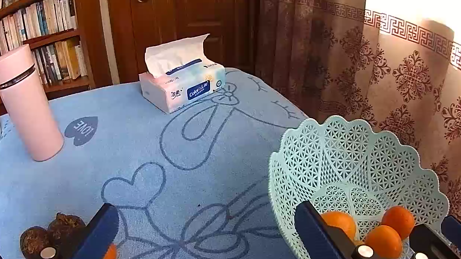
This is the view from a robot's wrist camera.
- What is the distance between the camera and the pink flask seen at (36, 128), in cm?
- 24.7 cm.
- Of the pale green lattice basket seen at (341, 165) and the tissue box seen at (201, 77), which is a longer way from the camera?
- The tissue box.
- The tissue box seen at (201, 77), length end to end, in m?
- 0.146 m.
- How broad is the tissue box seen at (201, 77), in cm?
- 6.4 cm.
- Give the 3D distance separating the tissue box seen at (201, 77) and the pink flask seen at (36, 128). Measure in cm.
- 26.4 cm.
